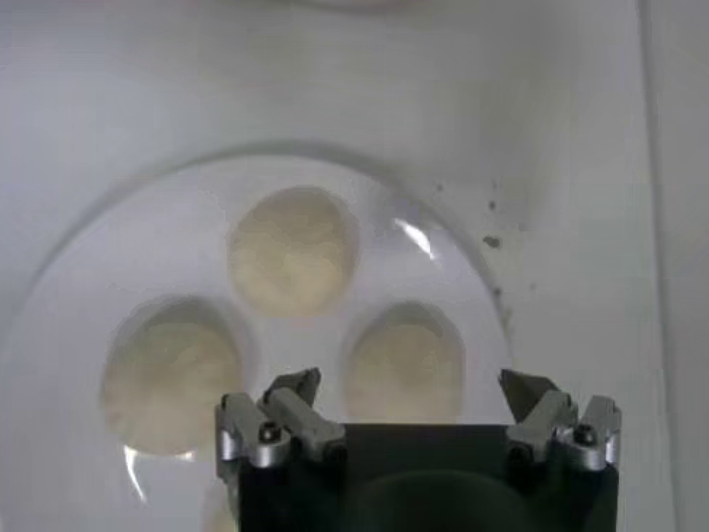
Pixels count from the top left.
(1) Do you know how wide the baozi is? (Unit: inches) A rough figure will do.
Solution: About 3 in
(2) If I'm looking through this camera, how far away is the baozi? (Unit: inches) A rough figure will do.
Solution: About 13 in
